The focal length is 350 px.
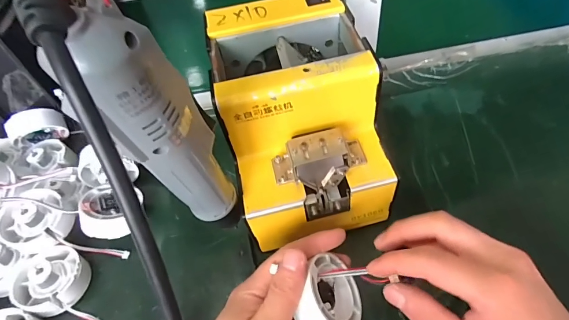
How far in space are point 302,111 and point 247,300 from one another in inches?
5.43

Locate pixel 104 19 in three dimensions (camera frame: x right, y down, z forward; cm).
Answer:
(-6.3, -4.9, 12.3)

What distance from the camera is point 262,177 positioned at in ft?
0.93

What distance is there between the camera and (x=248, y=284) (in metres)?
0.25

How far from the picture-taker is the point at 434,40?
1.06m

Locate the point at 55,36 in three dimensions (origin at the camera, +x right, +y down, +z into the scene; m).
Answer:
(-0.061, -0.033, 0.095)

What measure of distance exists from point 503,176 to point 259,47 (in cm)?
27.4

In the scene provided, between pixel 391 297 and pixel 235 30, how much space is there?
0.24 m

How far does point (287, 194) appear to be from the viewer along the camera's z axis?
27.3cm

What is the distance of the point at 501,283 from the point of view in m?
0.19

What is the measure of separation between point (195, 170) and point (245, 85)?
0.254 feet

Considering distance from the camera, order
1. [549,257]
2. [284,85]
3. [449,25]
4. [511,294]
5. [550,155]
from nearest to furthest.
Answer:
[511,294], [284,85], [549,257], [550,155], [449,25]

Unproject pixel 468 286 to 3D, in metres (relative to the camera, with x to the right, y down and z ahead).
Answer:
(0.106, 0.072, 0.199)

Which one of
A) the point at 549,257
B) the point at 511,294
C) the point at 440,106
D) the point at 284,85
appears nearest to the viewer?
the point at 511,294

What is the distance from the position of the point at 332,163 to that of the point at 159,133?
0.487 feet

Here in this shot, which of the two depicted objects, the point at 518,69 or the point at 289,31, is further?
the point at 518,69

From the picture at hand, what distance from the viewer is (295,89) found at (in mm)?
248

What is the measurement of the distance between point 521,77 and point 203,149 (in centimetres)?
40.0

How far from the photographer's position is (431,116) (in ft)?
1.29

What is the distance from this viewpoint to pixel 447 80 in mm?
421

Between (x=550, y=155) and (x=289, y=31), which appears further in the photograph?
(x=550, y=155)

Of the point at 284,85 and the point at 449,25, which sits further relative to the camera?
the point at 449,25

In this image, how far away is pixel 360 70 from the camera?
24.8 cm
